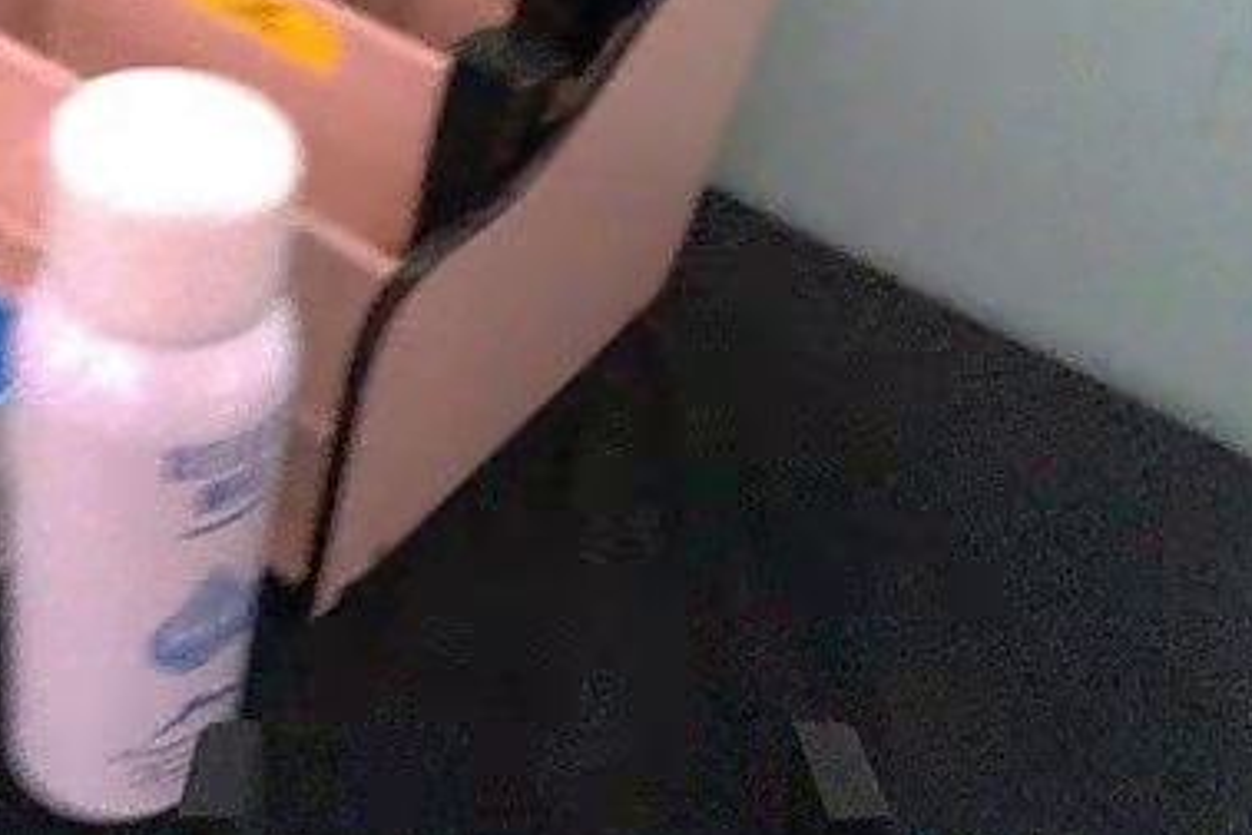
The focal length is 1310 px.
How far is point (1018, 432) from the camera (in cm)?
41.9
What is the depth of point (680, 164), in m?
0.376
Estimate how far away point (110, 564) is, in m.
0.205
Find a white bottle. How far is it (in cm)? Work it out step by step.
Position in the image: (154, 342)
Edge pixels: (7, 438), (284, 453)
Apparent span = √((284 - 7)² + (453 - 438)²) = 277 px
True span ≈ 4.2 cm
Distance from the camera = focal length × true span / apparent span = 1310 × 4.2 / 277 = 19.9 cm
